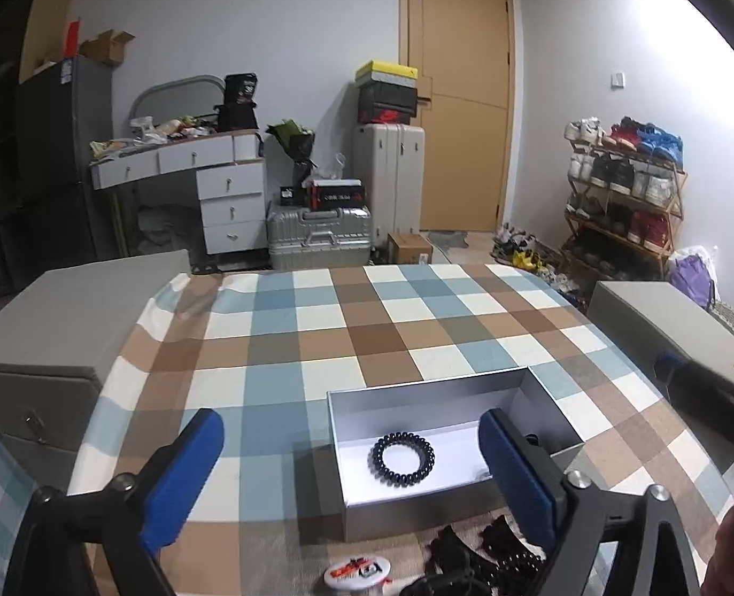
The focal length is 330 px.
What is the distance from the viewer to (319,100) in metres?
1.77

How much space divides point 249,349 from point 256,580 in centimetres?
27.1

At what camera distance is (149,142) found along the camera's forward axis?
1258 mm

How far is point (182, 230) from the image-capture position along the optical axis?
164.9 centimetres

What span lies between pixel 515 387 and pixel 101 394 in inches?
16.46

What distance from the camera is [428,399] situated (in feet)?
0.85

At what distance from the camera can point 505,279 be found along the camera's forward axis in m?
0.60

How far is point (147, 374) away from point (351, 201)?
1265mm

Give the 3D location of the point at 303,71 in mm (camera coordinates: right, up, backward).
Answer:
(-366, 1407, -1651)

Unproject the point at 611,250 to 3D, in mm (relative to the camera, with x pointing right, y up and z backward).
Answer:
(1262, 272, -1347)

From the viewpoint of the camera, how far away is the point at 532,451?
2.97 inches

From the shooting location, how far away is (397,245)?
1.55 m

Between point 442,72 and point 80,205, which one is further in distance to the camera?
point 442,72

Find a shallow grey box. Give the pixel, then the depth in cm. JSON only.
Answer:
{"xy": [434, 394], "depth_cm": 25.8}

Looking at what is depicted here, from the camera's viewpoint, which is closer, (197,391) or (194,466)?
(194,466)

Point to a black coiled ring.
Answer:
(402,451)

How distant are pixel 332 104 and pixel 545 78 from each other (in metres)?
1.51

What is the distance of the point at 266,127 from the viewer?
5.801 feet

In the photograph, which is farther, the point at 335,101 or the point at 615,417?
the point at 335,101

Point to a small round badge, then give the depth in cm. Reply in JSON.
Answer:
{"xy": [358, 571], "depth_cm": 15.0}
